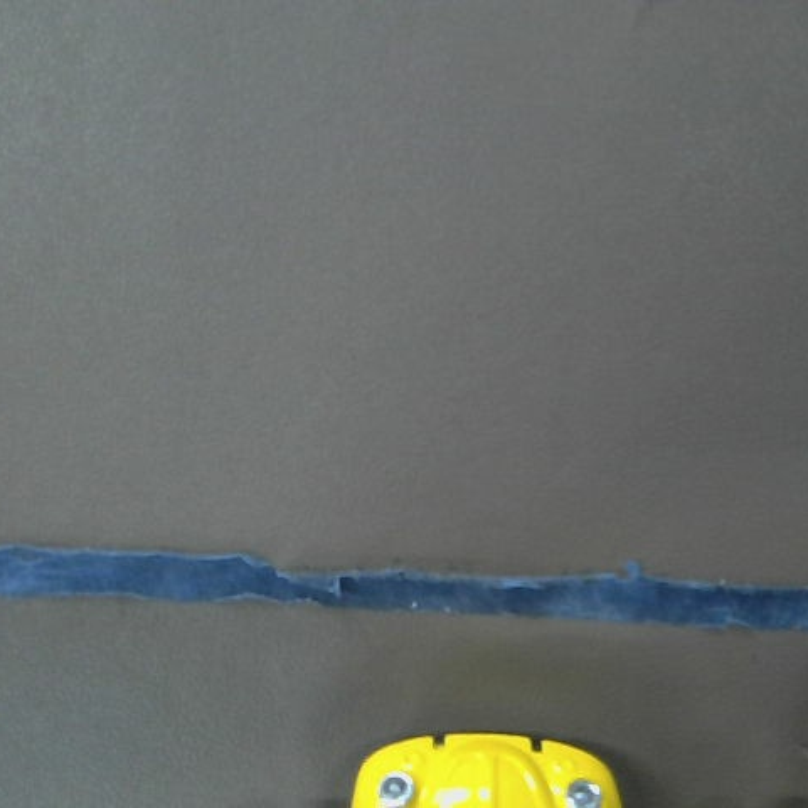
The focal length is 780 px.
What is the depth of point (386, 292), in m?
0.143
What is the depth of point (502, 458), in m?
0.145
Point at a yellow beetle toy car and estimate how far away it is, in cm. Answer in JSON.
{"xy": [463, 770], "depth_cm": 13.6}
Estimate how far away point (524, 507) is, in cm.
14.6
